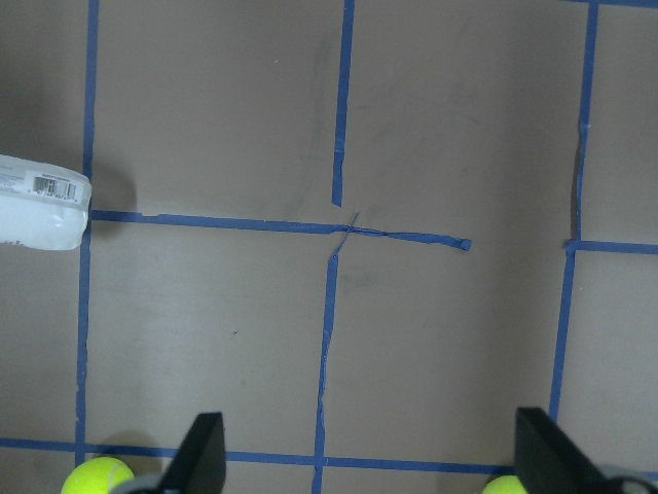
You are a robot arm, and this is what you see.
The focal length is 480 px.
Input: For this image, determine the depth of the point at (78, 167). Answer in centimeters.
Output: 46.2 cm
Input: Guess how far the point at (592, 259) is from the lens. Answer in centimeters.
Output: 47.6 cm
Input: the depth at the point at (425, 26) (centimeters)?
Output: 45.8 cm
